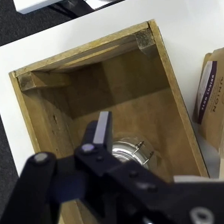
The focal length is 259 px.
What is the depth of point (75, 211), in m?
0.402
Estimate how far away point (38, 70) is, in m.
0.371
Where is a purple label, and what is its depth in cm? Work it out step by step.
Location: (207, 92)
Endpoints: (197, 121), (216, 62)
Apparent size = √((216 − 197)² + (121 − 62)²) = 62 px
Actual size ≈ 9.5 cm
Distance = focal length × actual size ÷ apparent size = 259 × 9.5 ÷ 62 = 39.7 cm
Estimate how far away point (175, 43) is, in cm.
46.6
